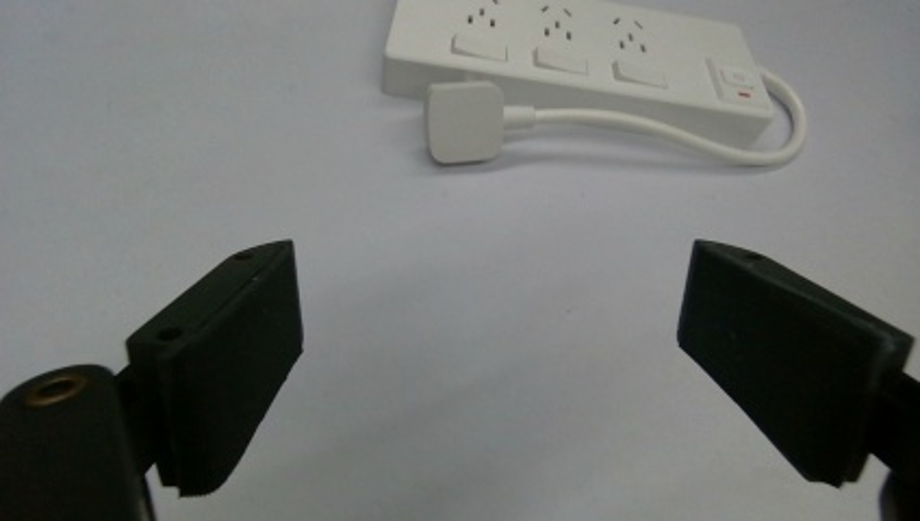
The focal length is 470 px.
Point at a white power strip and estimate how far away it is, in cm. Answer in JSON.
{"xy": [586, 55], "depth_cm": 25.9}
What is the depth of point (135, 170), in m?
0.212
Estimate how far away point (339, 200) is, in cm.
21.8
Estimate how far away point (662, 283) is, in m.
0.217
